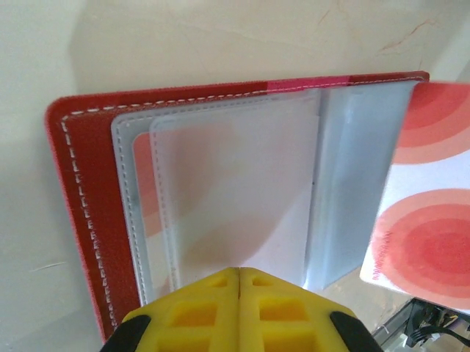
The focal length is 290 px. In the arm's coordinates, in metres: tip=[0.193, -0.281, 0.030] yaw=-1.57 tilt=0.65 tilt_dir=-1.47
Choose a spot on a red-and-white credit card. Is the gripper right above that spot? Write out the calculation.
Red-and-white credit card: at (426, 199)
Spot straight below the gripper: (228, 271)
Offset right in the image ≈ 0.073 m
Offset up in the image ≈ 0.016 m
Image right, in the arm's axes = (cos(yaw), sin(yaw)) = (cos(-1.57), sin(-1.57)) = (0.001, -1.000)
Image up, in the arm's axes = (-sin(yaw), cos(yaw)) = (1.000, 0.001)
Move = offset right × image right + offset up × image up = 0.073 × (0.001, -1.000) + 0.016 × (1.000, 0.001) = (0.016, -0.073) m
New position = tip + move = (0.193, -0.281) + (0.016, -0.073) = (0.209, -0.354) m
Distance to move = √(0.016² + (-0.073)²) = 0.075 m
Lined up (within 0.02 m)? 0.075 ≥ 0.02, so no
